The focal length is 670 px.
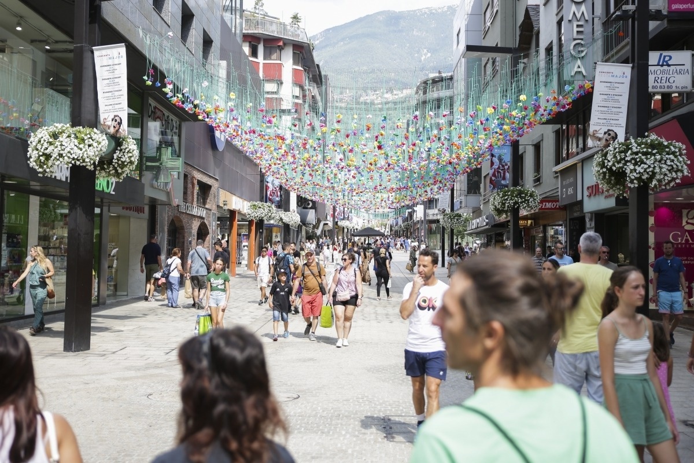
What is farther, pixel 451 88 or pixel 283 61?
pixel 283 61

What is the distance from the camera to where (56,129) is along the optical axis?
36.2ft

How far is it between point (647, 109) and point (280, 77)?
5050cm

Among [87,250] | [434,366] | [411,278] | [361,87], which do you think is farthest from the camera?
[411,278]

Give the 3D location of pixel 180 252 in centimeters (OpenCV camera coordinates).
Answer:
(-675, 86, 2702)

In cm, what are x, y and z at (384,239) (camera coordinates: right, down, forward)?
(430, 90, 7669)

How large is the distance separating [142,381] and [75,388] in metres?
0.87

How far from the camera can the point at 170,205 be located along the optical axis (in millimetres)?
23875

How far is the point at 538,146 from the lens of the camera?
28.0 metres

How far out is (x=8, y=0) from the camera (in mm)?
13531

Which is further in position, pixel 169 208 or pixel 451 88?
pixel 169 208

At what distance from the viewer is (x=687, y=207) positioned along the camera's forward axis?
15.4m

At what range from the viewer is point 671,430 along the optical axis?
428 cm

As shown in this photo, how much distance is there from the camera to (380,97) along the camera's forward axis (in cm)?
1894

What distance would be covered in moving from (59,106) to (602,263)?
39.4ft

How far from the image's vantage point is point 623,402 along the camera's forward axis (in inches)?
169

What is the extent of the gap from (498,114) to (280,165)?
923cm

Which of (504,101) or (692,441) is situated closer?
(692,441)

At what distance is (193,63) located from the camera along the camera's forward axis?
18.4 m

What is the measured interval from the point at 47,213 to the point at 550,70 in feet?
39.9

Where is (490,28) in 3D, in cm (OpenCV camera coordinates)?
(797, -1127, 3691)

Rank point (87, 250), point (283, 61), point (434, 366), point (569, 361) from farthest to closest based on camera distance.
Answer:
1. point (283, 61)
2. point (87, 250)
3. point (434, 366)
4. point (569, 361)

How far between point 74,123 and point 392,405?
24.2ft
